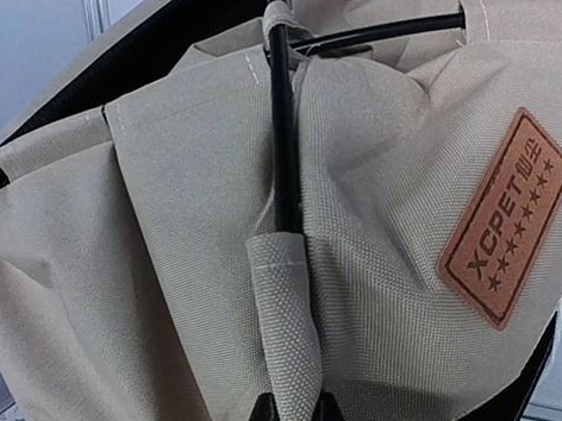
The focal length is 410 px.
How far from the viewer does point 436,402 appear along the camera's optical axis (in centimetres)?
10.1

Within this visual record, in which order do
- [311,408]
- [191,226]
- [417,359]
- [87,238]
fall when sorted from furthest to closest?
[87,238]
[191,226]
[417,359]
[311,408]

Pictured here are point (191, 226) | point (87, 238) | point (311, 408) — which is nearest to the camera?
point (311, 408)

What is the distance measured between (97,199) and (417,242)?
0.400 ft

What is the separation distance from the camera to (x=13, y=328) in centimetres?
15.6

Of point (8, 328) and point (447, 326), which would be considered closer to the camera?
point (447, 326)

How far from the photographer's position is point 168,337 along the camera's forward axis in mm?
149

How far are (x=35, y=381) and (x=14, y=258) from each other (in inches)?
2.22

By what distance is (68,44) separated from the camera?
55.4cm

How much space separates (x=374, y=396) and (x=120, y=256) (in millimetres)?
107

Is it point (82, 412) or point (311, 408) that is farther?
point (82, 412)

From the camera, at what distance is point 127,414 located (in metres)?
0.138

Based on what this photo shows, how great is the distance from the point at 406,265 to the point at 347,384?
0.036 m

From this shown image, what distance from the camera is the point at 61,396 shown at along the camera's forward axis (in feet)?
0.476

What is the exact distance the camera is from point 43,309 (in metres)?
0.158

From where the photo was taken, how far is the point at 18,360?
15.1cm

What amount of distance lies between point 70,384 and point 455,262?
0.513 ft

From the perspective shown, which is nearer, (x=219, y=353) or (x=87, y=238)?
(x=219, y=353)

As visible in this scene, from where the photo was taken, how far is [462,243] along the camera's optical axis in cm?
11.2

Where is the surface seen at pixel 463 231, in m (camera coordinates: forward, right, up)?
(0.114, 0.055, -0.006)

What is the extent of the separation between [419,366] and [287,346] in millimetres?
44

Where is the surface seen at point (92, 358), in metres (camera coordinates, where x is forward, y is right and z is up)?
(0.146, -0.077, -0.060)

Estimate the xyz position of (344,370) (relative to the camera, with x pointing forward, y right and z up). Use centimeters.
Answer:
(9.7, 1.6, -4.1)
